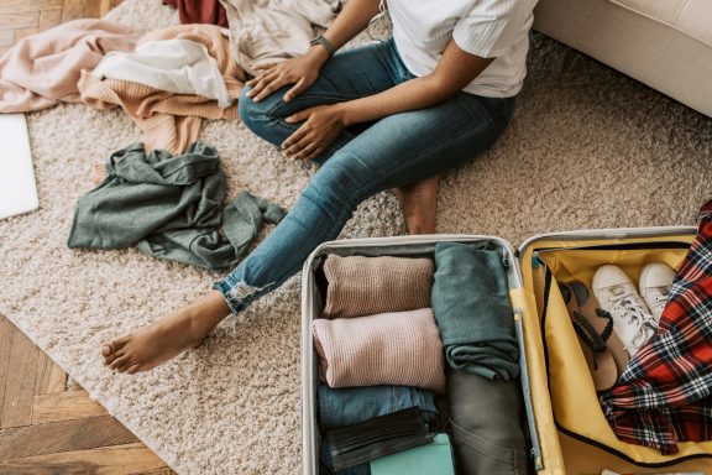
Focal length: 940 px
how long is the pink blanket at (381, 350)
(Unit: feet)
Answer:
0.8 ft
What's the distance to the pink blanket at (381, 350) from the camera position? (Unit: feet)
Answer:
6.3 ft
